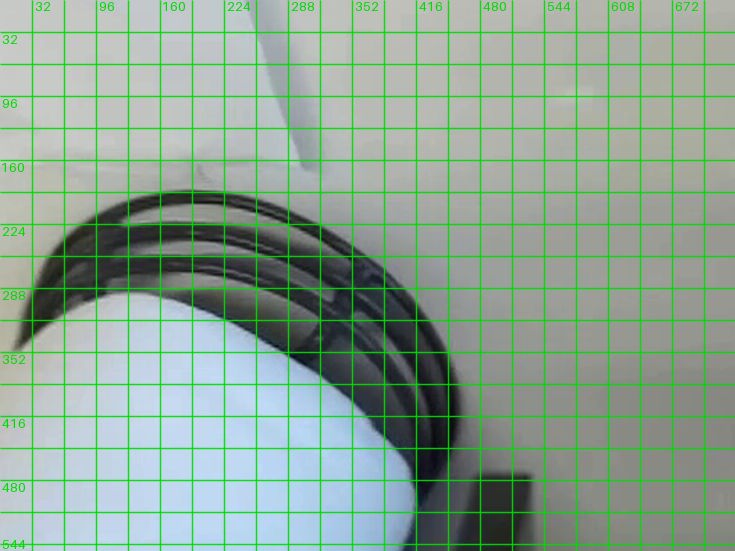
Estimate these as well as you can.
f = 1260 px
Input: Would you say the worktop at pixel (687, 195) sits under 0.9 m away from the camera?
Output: Yes.
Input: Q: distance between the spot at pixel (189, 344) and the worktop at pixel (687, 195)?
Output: ~0.170 m
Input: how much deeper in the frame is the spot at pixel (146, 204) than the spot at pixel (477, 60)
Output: The spot at pixel (146, 204) sits 0.068 m further back.
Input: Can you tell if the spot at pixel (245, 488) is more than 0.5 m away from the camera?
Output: No.
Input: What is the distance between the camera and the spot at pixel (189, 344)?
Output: 0.430 m from the camera.
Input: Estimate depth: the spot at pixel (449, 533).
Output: Approximately 0.534 m.
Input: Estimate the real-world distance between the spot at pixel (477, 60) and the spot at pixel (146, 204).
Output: I'd say 0.136 m.
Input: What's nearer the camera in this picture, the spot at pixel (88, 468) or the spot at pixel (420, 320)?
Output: The spot at pixel (88, 468) is closest.
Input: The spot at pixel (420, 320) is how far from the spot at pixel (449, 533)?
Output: About 0.118 m, straight-line.
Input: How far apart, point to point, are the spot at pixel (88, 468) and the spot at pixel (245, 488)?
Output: About 0.045 m.
